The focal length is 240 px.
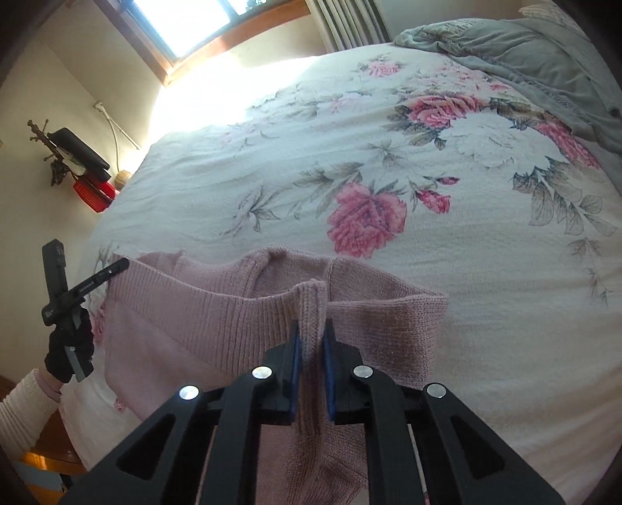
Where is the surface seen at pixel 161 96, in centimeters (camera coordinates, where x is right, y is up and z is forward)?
(-133.9, 150.7, 141.5)

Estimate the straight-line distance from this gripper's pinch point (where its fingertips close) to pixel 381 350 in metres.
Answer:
0.049

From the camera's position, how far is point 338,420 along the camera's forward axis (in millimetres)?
65

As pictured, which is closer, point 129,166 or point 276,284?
point 276,284

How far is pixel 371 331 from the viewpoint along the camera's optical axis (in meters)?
0.146

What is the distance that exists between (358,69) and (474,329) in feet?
2.174

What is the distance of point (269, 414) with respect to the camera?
6.4 centimetres

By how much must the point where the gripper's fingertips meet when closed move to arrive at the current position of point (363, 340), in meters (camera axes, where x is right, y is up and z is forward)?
(0.033, -0.014, 0.020)

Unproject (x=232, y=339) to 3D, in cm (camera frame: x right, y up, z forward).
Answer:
(-6.8, -6.6, 19.3)

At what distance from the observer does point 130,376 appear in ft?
0.861

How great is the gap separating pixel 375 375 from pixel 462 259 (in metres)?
0.132

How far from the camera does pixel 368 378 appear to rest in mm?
73

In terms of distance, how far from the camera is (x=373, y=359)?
142mm

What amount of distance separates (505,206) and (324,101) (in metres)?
0.437

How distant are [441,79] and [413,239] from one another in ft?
1.408

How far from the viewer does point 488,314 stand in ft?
0.439

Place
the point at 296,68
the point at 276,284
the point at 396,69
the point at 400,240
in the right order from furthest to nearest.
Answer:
1. the point at 296,68
2. the point at 396,69
3. the point at 276,284
4. the point at 400,240

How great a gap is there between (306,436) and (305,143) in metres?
0.375

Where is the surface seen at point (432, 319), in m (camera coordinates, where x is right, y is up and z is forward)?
(0.074, -0.034, 0.129)

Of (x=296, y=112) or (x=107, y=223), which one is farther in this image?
(x=107, y=223)

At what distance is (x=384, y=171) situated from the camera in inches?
9.28

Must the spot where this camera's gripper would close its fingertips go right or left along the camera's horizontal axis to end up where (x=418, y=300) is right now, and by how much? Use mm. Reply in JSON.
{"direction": "right", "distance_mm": 62}

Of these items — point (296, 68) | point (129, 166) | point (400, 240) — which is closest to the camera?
point (400, 240)

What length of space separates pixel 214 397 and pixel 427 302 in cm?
12.2

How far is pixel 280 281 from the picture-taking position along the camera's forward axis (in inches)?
9.01

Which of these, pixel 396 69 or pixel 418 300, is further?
pixel 396 69

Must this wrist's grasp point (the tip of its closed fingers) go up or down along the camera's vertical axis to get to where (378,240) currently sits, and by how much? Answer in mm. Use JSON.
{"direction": "up", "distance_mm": 57}
